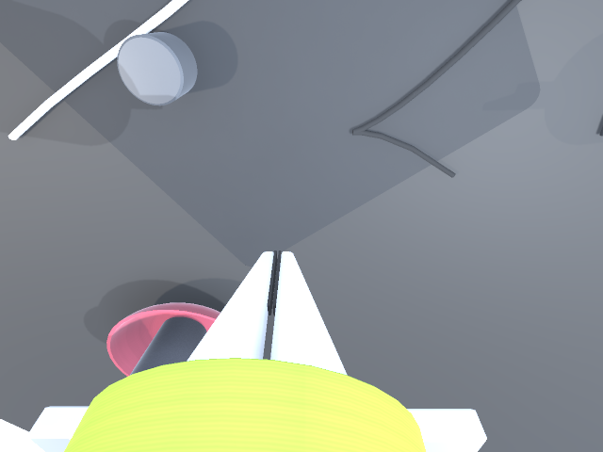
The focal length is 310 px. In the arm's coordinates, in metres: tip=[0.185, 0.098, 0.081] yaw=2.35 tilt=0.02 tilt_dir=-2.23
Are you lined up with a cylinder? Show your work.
Cylinder: pixel (156, 67)
Where the gripper would land: (291, 139)
Error right in the image ≈ -0.068 m
Error up in the image ≈ 0.049 m
Image right, in the arm's axes = (cos(yaw), sin(yaw)) = (cos(2.35), sin(2.35)) = (-0.703, 0.711)
Image up, in the arm's axes = (-sin(yaw), cos(yaw)) = (-0.711, -0.703)
Move = error right × image right + error up × image up = -0.068 × (-0.703, 0.711) + 0.049 × (-0.711, -0.703) = (0.013, -0.083) m
New position = tip + move = (0.185, 0.098) + (0.013, -0.083) = (0.198, 0.015) m
Distance to move = √(0.013² + (-0.083)²) = 0.084 m
Lined up (within 0.02 m)? 0.084 ≥ 0.02, so no
